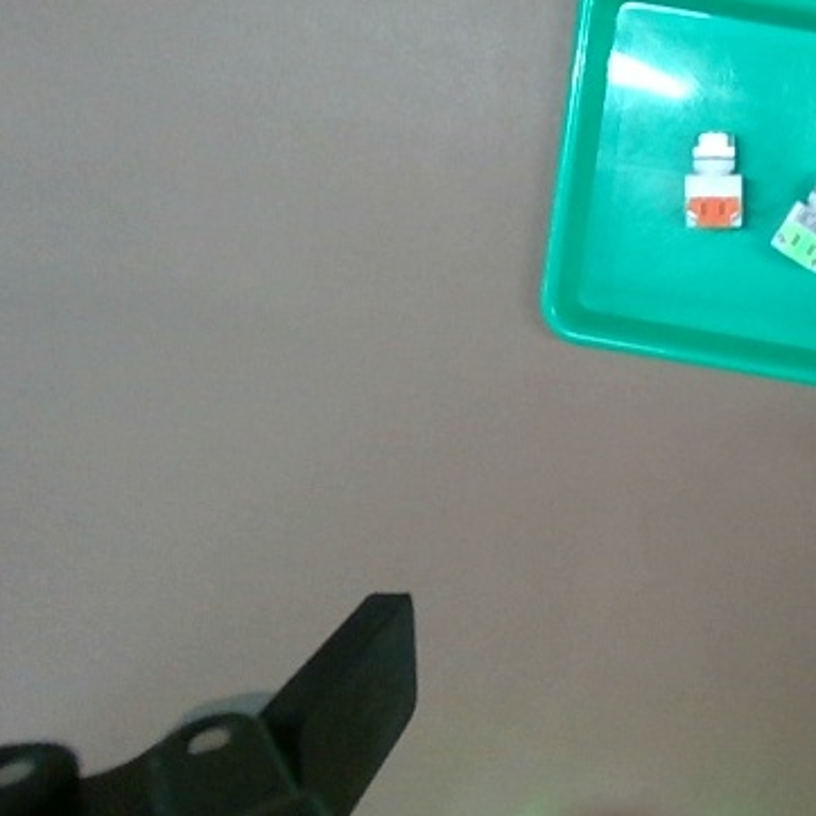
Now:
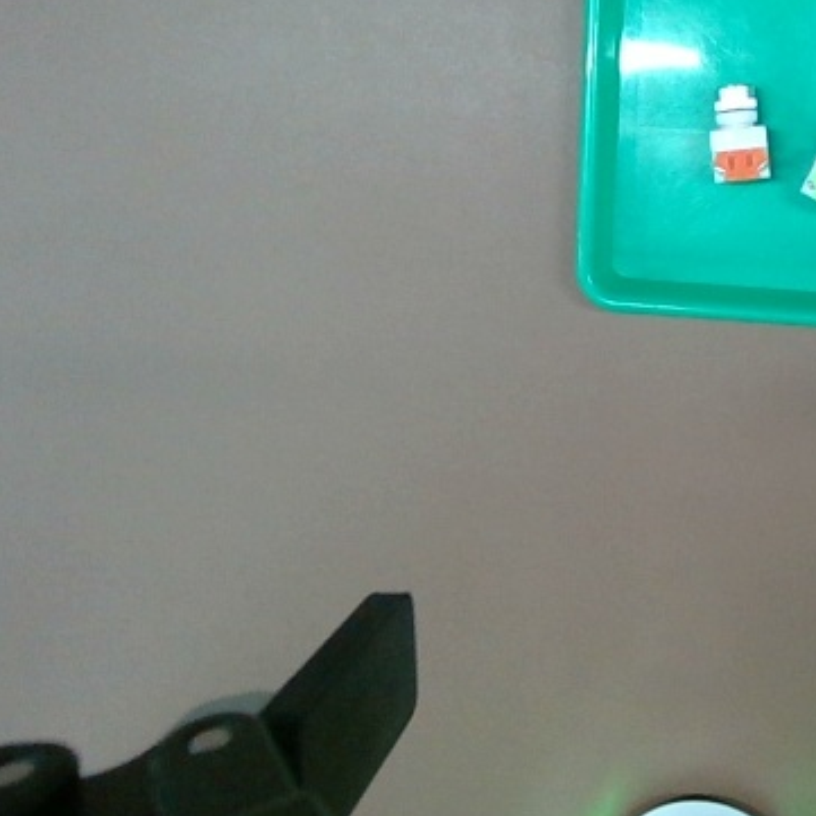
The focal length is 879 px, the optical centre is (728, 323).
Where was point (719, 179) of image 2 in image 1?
[691, 224]
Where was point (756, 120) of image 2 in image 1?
[732, 169]
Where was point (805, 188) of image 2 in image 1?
[775, 241]
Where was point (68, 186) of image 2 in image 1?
[37, 164]
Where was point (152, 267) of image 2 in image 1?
[115, 253]
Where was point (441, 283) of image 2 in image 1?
[405, 298]
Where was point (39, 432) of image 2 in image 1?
out of view
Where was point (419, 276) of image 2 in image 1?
[383, 289]
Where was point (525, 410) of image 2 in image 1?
[477, 432]
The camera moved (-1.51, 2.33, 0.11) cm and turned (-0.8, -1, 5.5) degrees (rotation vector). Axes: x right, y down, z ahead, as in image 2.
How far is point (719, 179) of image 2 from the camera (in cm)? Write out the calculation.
Match in image 1: (691, 224)
Lens distortion: small
With the camera's turn undone = (691, 224) rotated by (0.8, 1, -5.5) degrees = (696, 215)
Shift in y = 215 - 179 = 36 px
Pixels from centre = 215 - 323 = -108 px
Depth = (focal length * move down - pixels from centre * move ahead) / shift = (879 * 2.33 - (-108) * 0.11) / 36 = (2048.07 - (-11.88)) / 36 = 2059.95 / 36 = 57.2 cm
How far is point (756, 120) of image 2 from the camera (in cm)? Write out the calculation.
Match in image 1: (732, 169)
Lens distortion: small
With the camera's turn undone = (732, 169) rotated by (0.8, 1, -5.5) degrees = (732, 156)
Shift in y = 156 - 120 = 36 px
Pixels from centre = 156 - 323 = -167 px
Depth = (focal length * move down - pixels from centre * move ahead) / shift = (879 * 2.33 - (-167) * 0.11) / 36 = (2048.07 - (-18.37)) / 36 = 2066.44 / 36 = 57.4 cm
